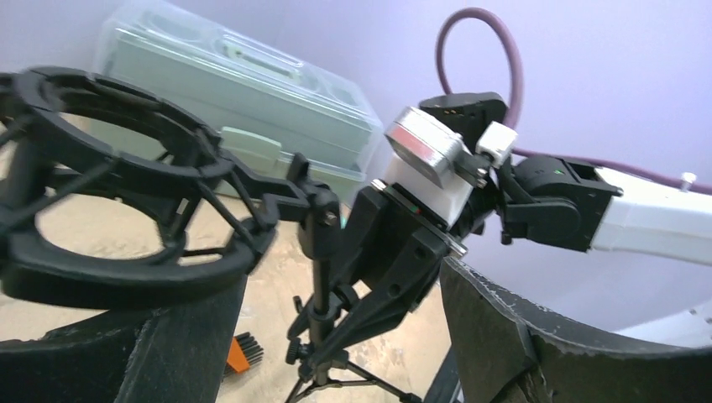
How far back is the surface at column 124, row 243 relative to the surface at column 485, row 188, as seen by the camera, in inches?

The gap is 6.1 inches.

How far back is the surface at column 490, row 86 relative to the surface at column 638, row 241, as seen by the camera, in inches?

The gap is 13.6 inches.

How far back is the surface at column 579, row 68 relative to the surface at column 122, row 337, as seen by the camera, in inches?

The gap is 19.3 inches.

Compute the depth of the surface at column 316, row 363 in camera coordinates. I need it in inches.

It's roughly 10.0 inches from the lens.

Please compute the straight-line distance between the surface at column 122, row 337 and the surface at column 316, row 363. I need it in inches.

Around 8.1 inches, point to point.

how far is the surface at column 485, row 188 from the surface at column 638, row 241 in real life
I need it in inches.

The distance is about 5.0 inches.

